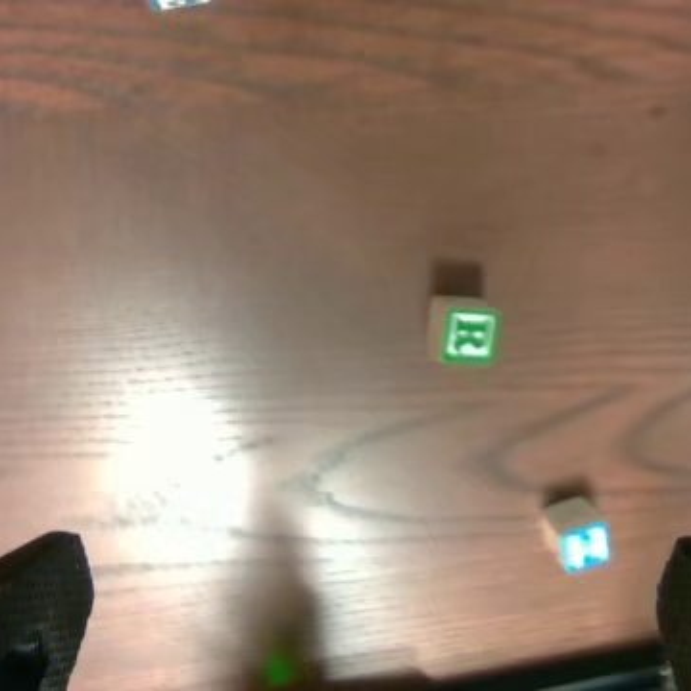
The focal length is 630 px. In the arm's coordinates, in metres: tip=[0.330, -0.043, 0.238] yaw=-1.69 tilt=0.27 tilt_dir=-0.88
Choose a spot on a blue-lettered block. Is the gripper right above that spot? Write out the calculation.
Blue-lettered block: pixel (576, 526)
Going straight down, the gripper lands at: (279, 289)
Error right in the image ≈ 0.176 m
Error up in the image ≈ -0.146 m
Image right, in the arm's axes = (cos(yaw), sin(yaw)) = (cos(-1.69), sin(-1.69)) = (-0.119, -0.993)
Image up, in the arm's axes = (-sin(yaw), cos(yaw)) = (0.993, -0.119)
Move = error right · image right + error up · image up = 0.176 · (-0.119, -0.993) + (-0.146) · (0.993, -0.119) = (-0.166, -0.157) m
Goal = tip + move = (0.330, -0.043) + (-0.166, -0.157) = (0.164, -0.200) m
Distance to move = √((-0.166)² + (-0.157)²) = 0.228 m
Lined up (within 0.02 m)? 0.228 ≥ 0.02, so no
